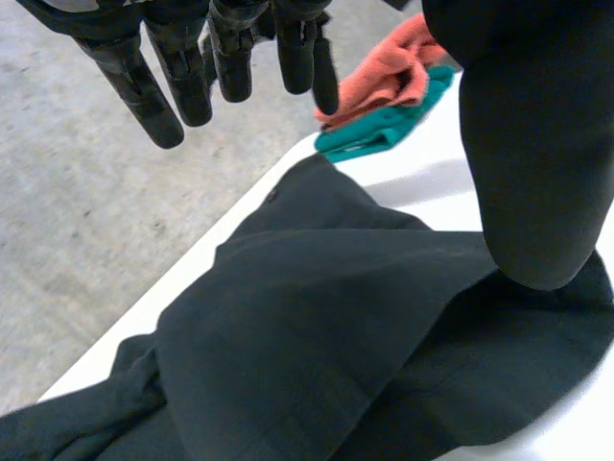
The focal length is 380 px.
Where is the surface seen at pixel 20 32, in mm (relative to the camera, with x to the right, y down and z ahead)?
(-439, -308, 572)

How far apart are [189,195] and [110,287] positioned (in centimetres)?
22.2

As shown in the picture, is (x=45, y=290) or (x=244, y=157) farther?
(x=244, y=157)

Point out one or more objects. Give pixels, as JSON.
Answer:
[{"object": "folds", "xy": [336, 318]}, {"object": "orange cloth", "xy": [384, 72]}, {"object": "teal cloth", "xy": [379, 130]}]

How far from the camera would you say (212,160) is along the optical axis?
777 millimetres

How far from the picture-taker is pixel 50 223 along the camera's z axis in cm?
58.2

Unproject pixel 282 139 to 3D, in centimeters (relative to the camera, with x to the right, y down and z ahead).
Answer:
(-6.1, -22.6, 90.7)

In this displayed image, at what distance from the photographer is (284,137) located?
0.91 metres

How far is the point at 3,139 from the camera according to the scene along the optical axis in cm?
54.9

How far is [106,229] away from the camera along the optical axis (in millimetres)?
634

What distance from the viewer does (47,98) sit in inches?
23.14

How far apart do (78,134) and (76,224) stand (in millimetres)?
147

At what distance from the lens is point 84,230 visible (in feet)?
2.01

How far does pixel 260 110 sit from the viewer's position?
0.87 meters

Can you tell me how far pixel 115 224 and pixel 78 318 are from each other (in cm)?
16.3

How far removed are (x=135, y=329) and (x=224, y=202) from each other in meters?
0.32

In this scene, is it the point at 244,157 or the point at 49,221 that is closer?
the point at 49,221
